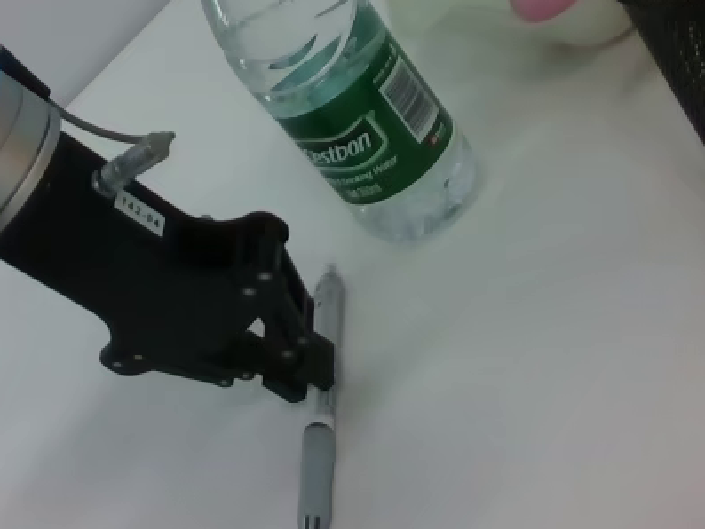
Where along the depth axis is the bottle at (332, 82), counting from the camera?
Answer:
Approximately 409 millimetres.
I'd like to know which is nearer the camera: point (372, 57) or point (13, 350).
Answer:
Point (372, 57).
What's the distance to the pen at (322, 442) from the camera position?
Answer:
Approximately 409 millimetres.
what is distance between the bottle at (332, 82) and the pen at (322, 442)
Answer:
Approximately 137 millimetres.
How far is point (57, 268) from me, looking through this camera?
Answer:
Approximately 347 millimetres.
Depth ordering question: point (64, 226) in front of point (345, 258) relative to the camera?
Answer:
Yes.
